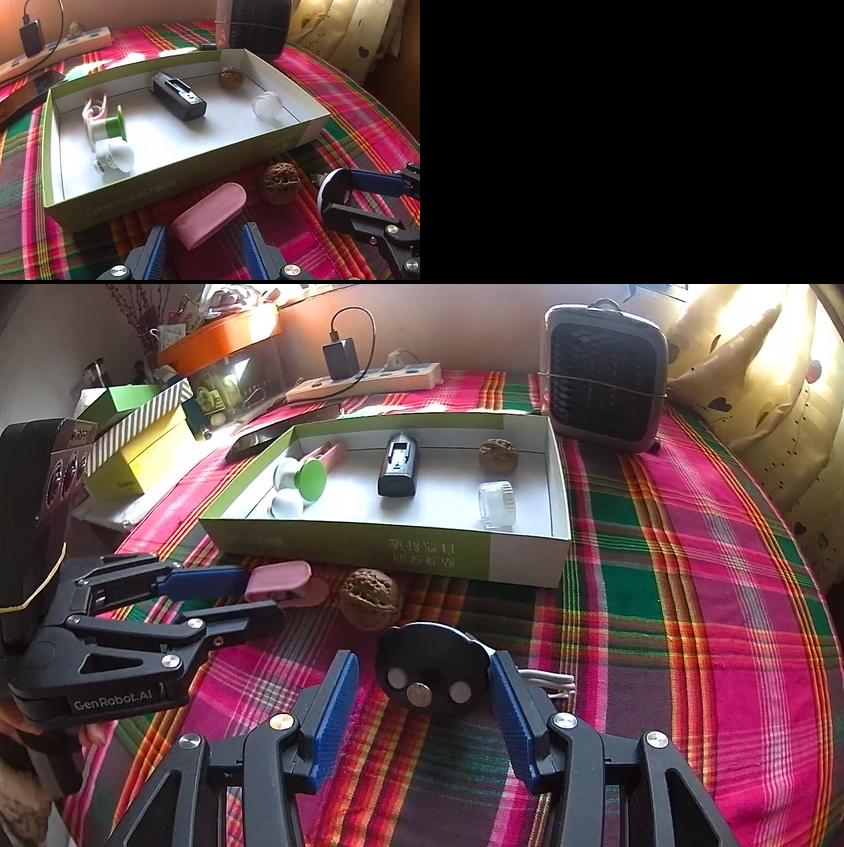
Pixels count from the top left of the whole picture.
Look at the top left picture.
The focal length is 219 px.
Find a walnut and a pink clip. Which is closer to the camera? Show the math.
Walnut: at (231, 76), depth ≈ 22.6 cm
Pink clip: at (210, 214), depth ≈ 12.3 cm
Comparison: 12.3 < 22.6
Answer: pink clip
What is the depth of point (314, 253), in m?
0.134
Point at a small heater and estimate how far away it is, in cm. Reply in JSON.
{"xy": [254, 23], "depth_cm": 25.8}
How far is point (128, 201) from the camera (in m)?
0.127
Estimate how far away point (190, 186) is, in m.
0.151
